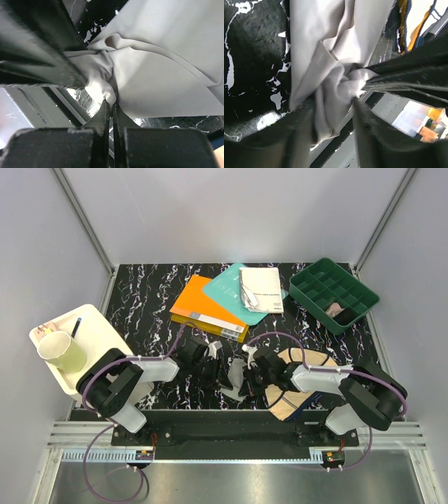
Estimate depth: the grey fabric at (340, 7). (Unit: mm)
Answer: 131 mm
Is the camera more than 300 mm away from the spot at (260, 113)?
Answer: no
Report the depth value at the spot at (359, 110). (Unit: mm)
Answer: 114 mm
what depth is the spot at (420, 70) at
(Unit: mm)
Answer: 142 mm
